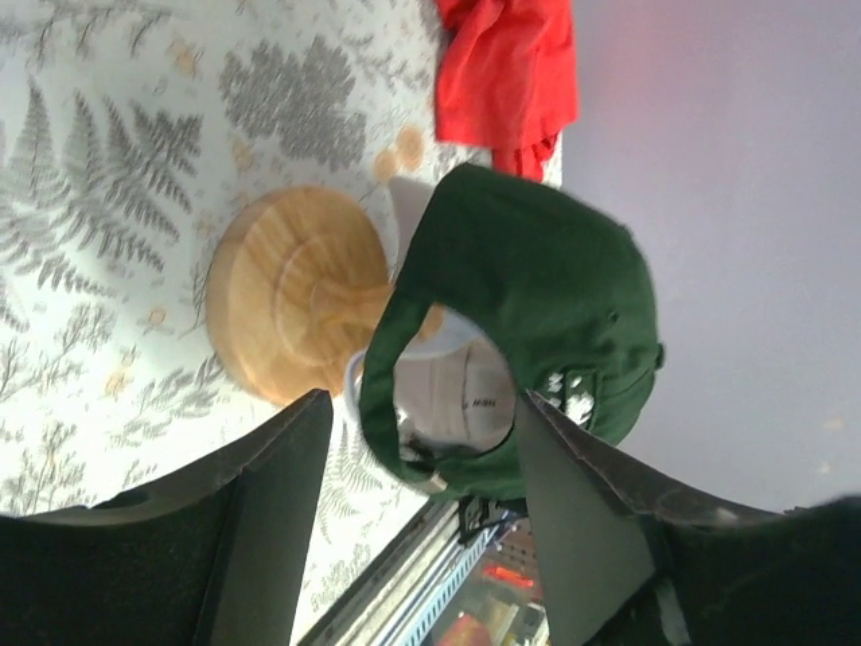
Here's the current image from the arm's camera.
The gripper's remaining advance to be level with the wooden stand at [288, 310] is 14.4 centimeters.
The wooden stand is positioned to the gripper's left.
